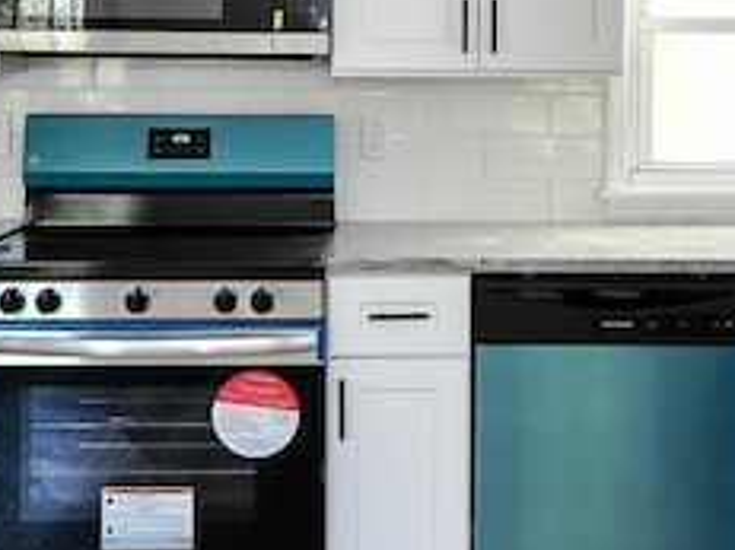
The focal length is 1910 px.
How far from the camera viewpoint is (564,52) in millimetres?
4345

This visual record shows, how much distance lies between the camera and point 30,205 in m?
4.58

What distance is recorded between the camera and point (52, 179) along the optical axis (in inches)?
180

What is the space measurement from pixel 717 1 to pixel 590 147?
0.52 m

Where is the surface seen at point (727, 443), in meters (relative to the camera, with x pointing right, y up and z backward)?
(0.75, -0.35, -3.94)

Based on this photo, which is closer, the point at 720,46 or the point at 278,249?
the point at 278,249

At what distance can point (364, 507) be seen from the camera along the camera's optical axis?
3941mm

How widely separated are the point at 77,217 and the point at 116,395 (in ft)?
2.88

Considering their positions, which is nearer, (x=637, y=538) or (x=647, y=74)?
(x=637, y=538)

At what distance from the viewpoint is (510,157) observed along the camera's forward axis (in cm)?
468

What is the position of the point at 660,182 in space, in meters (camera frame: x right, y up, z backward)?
(0.73, 0.23, -4.78)

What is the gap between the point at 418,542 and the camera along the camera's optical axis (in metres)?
3.95

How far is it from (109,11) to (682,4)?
1474 millimetres

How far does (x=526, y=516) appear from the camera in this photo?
12.9 ft

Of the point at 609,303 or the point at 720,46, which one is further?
the point at 720,46

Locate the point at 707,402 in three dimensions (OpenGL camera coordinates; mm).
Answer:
(706, -264, -3935)

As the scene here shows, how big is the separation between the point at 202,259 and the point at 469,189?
39.4 inches

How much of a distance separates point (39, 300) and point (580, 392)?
3.65 feet

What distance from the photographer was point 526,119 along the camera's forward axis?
468 cm

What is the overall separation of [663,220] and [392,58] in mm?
835

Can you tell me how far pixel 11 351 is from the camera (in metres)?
3.77
